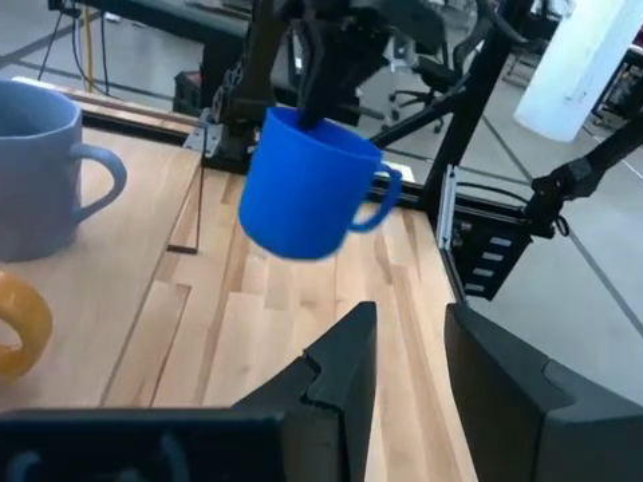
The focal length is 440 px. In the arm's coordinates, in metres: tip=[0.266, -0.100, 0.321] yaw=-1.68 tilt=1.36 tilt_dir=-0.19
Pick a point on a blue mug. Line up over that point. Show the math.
Blue mug: pixel (310, 181)
Going straight down, the gripper lands: below the picture
Offset right in the picture ~ -0.035 m
Offset up in the picture ~ 0.174 m
Picture right, in the arm's axes = (cos(yaw), sin(yaw)) = (cos(-1.68), sin(-1.68)) = (-0.109, -0.994)
Picture up, in the arm's axes = (-sin(yaw), cos(yaw)) = (0.994, -0.109)
Move = offset right * picture right + offset up * picture up = -0.035 * (-0.109, -0.994) + 0.174 * (0.994, -0.109) = (0.177, 0.016) m
Goal = tip + move = (0.266, -0.100) + (0.177, 0.016) = (0.443, -0.084) m
Length of the move = sqrt(0.177**2 + 0.016**2) = 0.178 m
Lined up already (within 0.02 m)? 0.178 >= 0.02, so no
